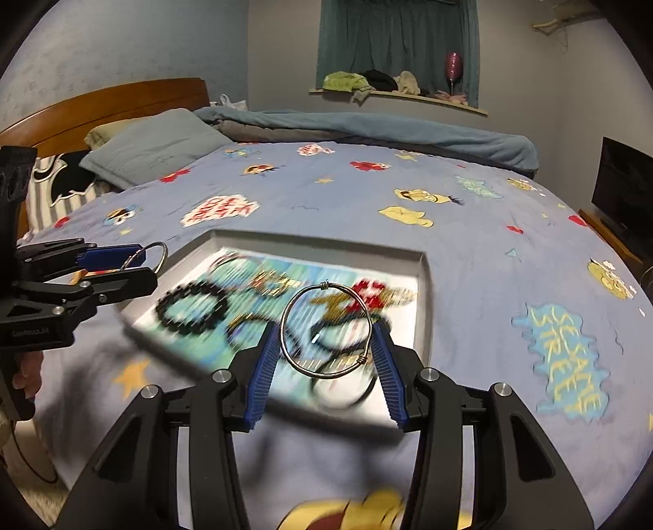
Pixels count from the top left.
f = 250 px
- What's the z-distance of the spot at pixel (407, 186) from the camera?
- 22.1 in
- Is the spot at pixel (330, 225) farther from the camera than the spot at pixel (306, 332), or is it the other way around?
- The spot at pixel (330, 225)
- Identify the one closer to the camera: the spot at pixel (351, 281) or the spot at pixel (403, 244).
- The spot at pixel (351, 281)
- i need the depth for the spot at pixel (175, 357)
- 6.7 in
